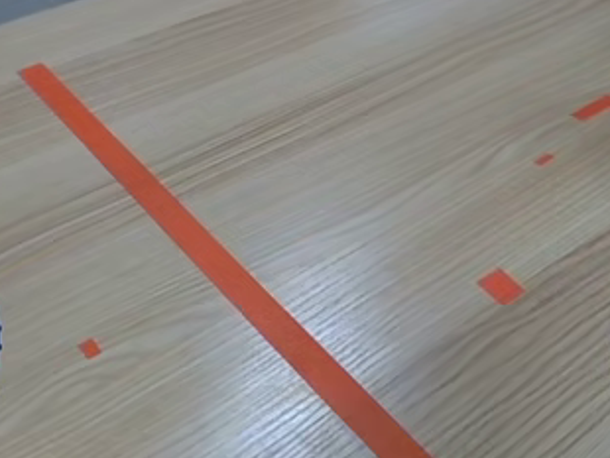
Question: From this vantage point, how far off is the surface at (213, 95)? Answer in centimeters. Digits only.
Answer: 52.2

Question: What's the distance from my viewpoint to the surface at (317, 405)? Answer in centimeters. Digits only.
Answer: 35.7

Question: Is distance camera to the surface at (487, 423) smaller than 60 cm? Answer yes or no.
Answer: yes

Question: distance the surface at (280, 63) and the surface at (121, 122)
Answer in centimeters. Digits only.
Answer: 12.7

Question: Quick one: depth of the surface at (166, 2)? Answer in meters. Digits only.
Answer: 0.602

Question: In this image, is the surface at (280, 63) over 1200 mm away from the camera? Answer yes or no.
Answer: no

